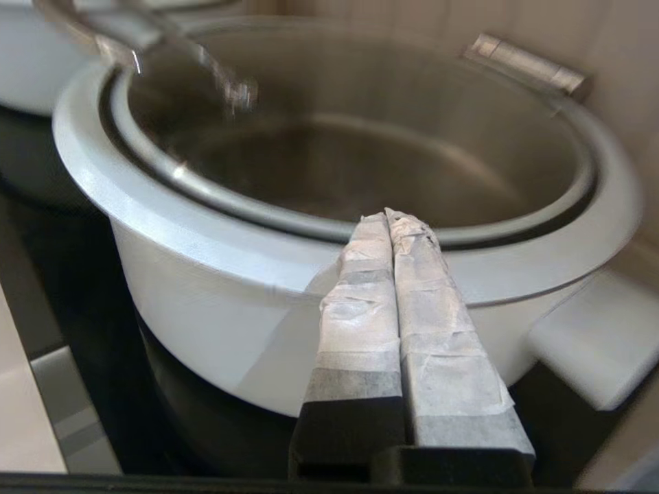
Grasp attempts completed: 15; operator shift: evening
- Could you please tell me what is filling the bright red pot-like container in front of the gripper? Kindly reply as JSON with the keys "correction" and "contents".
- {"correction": "The container is white or light grey, not bright red.", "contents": "none visible; it looks empty"}
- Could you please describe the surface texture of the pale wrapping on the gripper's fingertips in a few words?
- Wrinkled, overlapping tape layers
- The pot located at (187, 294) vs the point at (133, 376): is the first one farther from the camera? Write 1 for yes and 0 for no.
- 0
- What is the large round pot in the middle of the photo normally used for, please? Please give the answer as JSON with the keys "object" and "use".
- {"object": "large round pot", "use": "cooking or holding food"}
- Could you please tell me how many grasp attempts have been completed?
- 15 grasp attempts have been completed.
